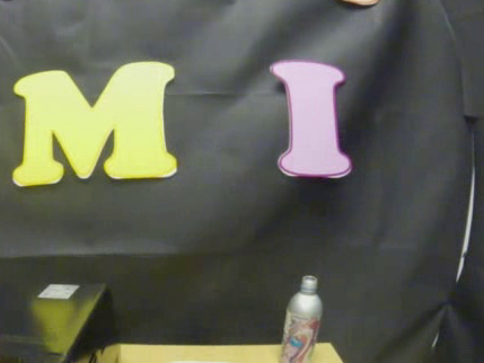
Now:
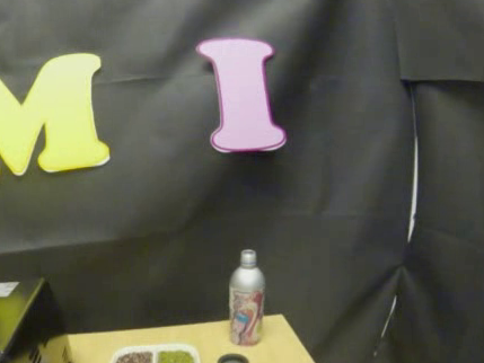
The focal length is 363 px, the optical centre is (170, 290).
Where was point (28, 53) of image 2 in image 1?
[102, 56]
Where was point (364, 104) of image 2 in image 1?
[426, 137]
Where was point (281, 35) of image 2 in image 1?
[351, 62]
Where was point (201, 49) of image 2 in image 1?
[274, 69]
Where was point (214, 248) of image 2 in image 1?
[272, 271]
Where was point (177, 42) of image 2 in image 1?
[250, 59]
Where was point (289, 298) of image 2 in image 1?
[338, 327]
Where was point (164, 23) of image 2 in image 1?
[238, 39]
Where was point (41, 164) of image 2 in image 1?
[107, 169]
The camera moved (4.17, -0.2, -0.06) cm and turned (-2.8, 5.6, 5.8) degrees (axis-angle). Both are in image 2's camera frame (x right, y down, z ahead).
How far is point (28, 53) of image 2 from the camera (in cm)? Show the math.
Same point in image 1: (102, 56)
Lens distortion: too large to triangulate
Estimated depth ≈ 56.5 cm
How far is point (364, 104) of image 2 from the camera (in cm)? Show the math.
Same point in image 1: (426, 137)
Lens distortion: too large to triangulate
Estimated depth ≈ 63.7 cm
